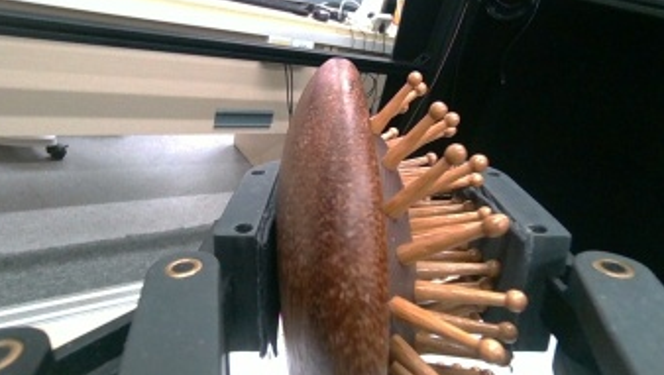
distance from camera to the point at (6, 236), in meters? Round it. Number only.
1.2
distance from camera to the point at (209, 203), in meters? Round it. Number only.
1.6
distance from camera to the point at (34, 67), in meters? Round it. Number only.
1.0
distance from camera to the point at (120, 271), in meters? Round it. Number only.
1.2
